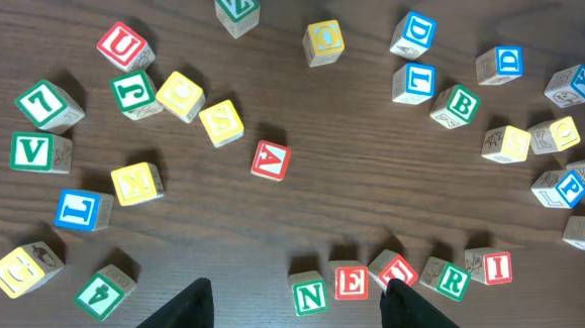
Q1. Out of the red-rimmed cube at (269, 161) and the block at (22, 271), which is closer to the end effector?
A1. It's the red-rimmed cube that's closer.

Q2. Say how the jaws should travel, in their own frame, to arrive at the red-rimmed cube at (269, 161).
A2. Go 2.2 cm to the left, 3.9 cm down and 19.7 cm forward.

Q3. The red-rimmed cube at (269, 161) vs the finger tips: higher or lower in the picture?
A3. The red-rimmed cube at (269, 161) is higher in the picture.

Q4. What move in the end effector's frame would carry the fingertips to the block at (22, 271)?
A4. Measured from the fingertips in gripper coordinates, the block at (22, 271) lies 21.3 cm to the left, 10.4 cm down and 12.6 cm forward.

